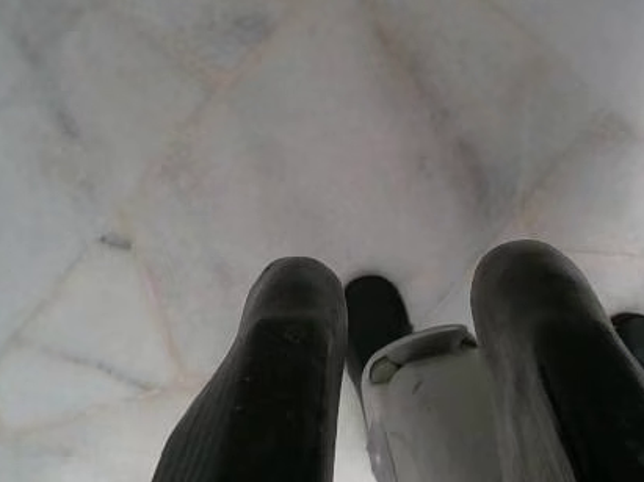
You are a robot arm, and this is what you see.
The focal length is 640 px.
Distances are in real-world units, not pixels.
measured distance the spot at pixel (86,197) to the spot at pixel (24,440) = 256 millimetres
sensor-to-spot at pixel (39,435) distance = 663 millimetres
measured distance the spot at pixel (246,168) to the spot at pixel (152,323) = 183 millimetres
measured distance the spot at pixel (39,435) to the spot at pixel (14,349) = 91 millimetres
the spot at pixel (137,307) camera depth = 656 millimetres
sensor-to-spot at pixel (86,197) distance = 660 millimetres
